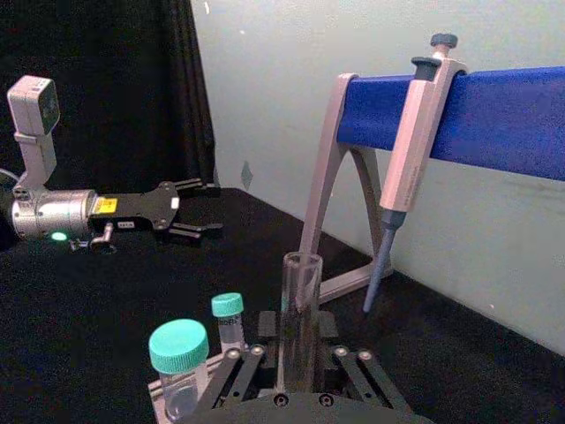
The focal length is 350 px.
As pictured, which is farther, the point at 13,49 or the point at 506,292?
the point at 13,49

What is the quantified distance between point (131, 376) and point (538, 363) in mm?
398

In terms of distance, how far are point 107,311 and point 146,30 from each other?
788 millimetres

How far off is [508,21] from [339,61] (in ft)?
0.80

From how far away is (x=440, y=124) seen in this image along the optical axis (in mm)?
276

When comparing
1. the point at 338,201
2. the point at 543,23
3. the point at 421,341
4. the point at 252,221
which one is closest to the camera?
the point at 543,23

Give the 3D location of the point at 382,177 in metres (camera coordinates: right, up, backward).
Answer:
(0.146, 0.049, -0.497)

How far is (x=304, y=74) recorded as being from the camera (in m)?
0.61

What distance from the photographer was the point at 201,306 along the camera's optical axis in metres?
0.45

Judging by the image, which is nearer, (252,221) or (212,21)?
(252,221)

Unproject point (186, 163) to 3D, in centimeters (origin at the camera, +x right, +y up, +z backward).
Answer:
(-28.1, 14.5, -104.3)

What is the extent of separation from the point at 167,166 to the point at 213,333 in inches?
29.25

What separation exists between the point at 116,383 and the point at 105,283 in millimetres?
217

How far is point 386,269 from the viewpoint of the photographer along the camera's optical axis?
0.50 m

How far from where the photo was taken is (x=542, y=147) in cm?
21.9

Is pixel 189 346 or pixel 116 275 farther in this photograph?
pixel 116 275

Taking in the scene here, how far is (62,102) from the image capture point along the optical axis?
86.4 cm

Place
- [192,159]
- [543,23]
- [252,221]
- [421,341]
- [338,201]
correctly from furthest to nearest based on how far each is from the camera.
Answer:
1. [192,159]
2. [252,221]
3. [338,201]
4. [421,341]
5. [543,23]

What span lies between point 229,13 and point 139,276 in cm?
60.9

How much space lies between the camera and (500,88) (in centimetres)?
24.1

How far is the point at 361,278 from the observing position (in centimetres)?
48.2

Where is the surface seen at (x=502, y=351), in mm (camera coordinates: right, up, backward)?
(228, -142, -353)

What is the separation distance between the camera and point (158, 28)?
0.94m
